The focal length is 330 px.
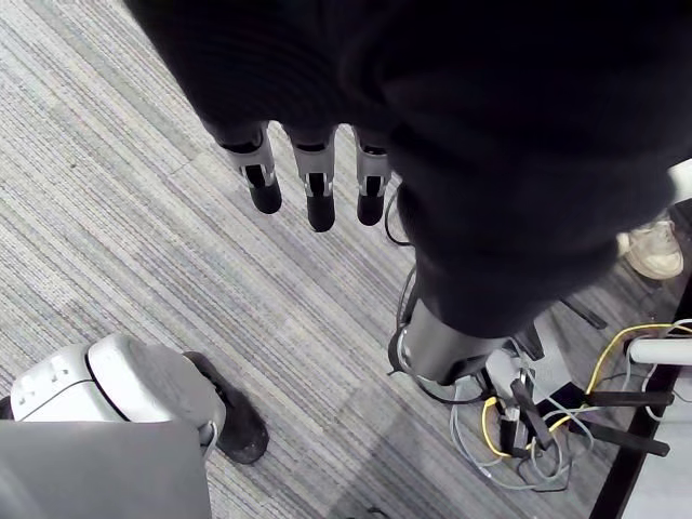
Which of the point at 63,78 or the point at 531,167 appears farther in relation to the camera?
the point at 63,78

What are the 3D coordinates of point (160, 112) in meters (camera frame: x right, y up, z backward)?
(-0.329, 0.279, -0.562)

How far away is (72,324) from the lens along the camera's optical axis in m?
0.480

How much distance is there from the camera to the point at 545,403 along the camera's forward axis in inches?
24.36

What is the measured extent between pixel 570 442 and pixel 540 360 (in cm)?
19.2

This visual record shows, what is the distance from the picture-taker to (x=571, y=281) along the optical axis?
62 mm

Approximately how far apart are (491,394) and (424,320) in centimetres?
62.3

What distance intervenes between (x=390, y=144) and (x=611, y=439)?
721 mm

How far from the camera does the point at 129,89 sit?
554 mm

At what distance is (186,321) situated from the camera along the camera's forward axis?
51.3 cm

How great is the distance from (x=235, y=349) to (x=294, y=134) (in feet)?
1.579

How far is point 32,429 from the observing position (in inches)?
4.26

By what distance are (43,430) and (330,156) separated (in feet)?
0.492

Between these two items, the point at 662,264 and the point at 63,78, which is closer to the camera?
the point at 63,78

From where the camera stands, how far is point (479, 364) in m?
0.097

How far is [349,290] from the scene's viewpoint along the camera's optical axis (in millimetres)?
593

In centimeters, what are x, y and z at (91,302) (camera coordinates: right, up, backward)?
(-39.0, -4.4, -49.0)

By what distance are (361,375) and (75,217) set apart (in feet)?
1.727

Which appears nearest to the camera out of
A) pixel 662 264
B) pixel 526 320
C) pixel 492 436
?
pixel 526 320

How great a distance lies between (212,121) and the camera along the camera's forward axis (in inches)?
3.23

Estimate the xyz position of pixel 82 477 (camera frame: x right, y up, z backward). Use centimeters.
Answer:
(-9.3, -7.1, -11.2)

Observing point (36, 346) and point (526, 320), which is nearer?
point (526, 320)

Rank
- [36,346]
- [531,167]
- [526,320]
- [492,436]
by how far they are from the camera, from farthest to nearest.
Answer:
[492,436] → [36,346] → [526,320] → [531,167]
